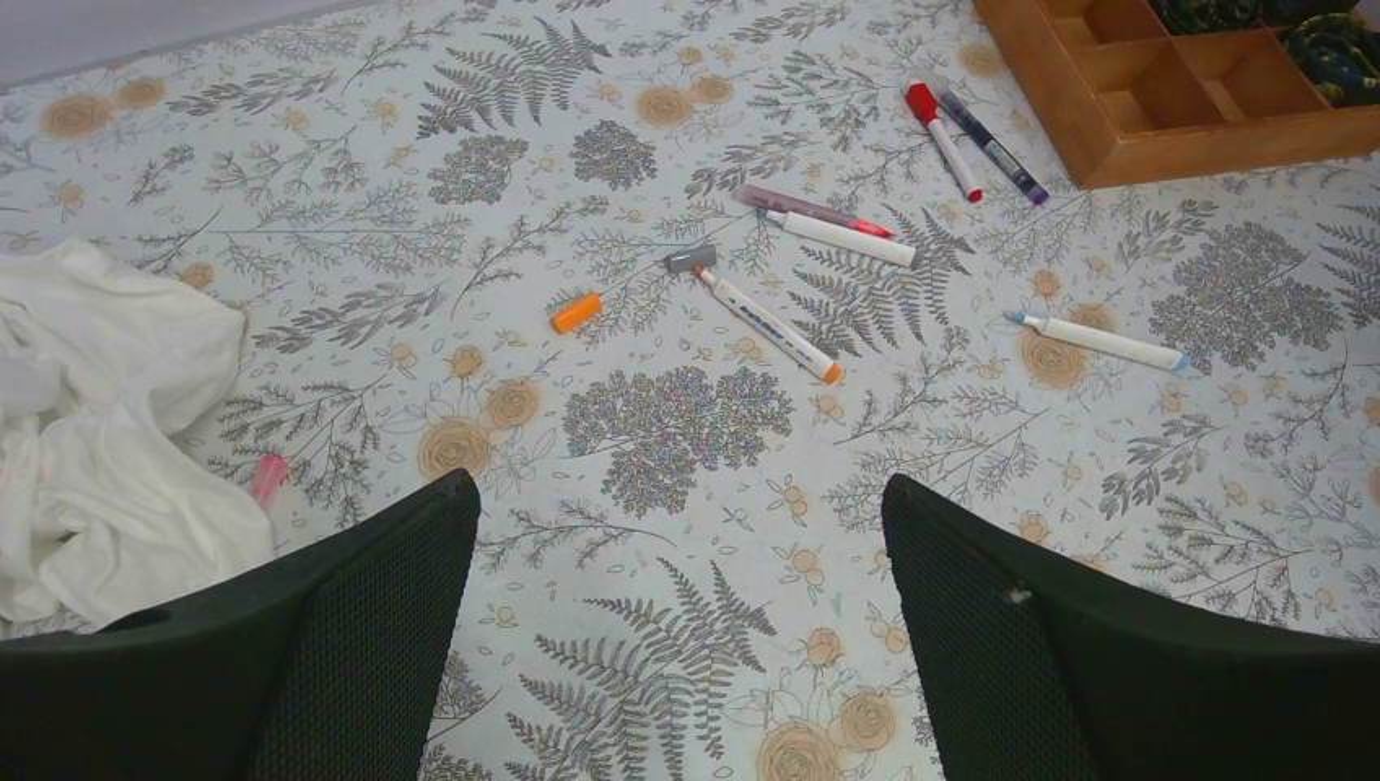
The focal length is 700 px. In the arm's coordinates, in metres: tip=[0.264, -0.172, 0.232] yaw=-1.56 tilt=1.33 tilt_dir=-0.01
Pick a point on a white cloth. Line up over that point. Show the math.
White cloth: at (131, 529)
Where the gripper would land: (652, 633)
Offset right in the picture ≈ -0.234 m
Offset up in the picture ≈ 0.034 m
Picture right, in the arm's axes = (cos(yaw), sin(yaw)) = (cos(-1.56), sin(-1.56)) = (0.011, -1.000)
Picture up, in the arm's axes = (-sin(yaw), cos(yaw)) = (1.000, 0.011)
Move = offset right × picture right + offset up × picture up = -0.234 × (0.011, -1.000) + 0.034 × (1.000, 0.011) = (0.031, 0.234) m
Target = tip + move = (0.264, -0.172) + (0.031, 0.234) = (0.295, 0.062) m
Length of the move = √(0.031² + 0.234²) = 0.236 m
Lined up before moving (within 0.02 m)? 0.236 ≥ 0.02, so no
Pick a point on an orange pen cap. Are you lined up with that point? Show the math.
Orange pen cap: at (586, 308)
Where the gripper would land: (652, 633)
Offset right in the picture ≈ -0.045 m
Offset up in the picture ≈ 0.183 m
Picture right, in the arm's axes = (cos(yaw), sin(yaw)) = (cos(-1.56), sin(-1.56)) = (0.011, -1.000)
Picture up, in the arm's axes = (-sin(yaw), cos(yaw)) = (1.000, 0.011)
Move = offset right × picture right + offset up × picture up = -0.045 × (0.011, -1.000) + 0.183 × (1.000, 0.011) = (0.183, 0.047) m
Target = tip + move = (0.264, -0.172) + (0.183, 0.047) = (0.447, -0.125) m
Length of the move = √(0.183² + 0.047²) = 0.189 m
Lined up (within 0.02 m)? 0.189 ≥ 0.02, so no
